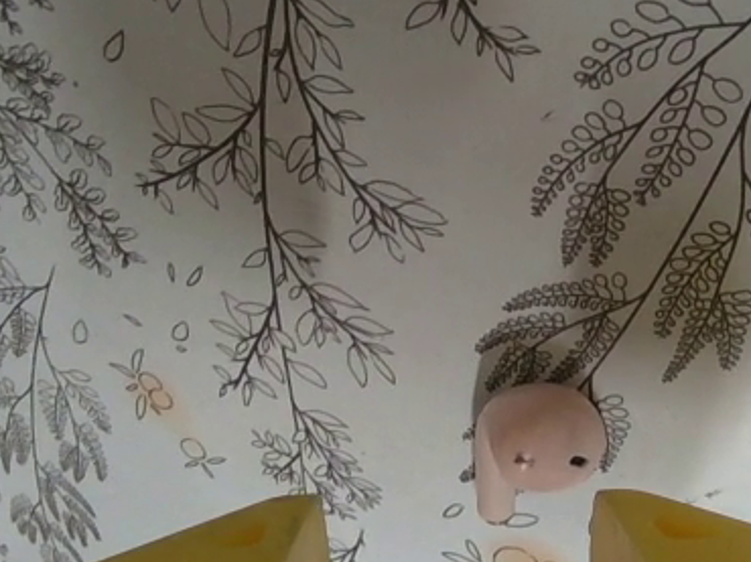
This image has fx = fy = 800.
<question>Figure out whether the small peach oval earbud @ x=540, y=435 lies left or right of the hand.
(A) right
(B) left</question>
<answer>A</answer>
